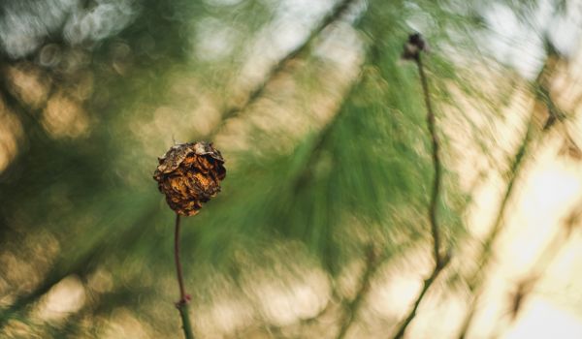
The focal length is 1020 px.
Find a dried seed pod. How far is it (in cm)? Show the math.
Position in the image: (190, 175)
Edge pixels: (170, 207), (210, 143)
Span in the image = sqrt((210 - 170)**2 + (207 - 143)**2) = 75 px
Physical span ~ 3.4 cm
Depth = focal length * physical span / span in the image = 1020 * 3.4 / 75 = 46.2 cm
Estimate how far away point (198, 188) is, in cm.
45.3
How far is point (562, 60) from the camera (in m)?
0.67
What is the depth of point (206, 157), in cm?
45.4
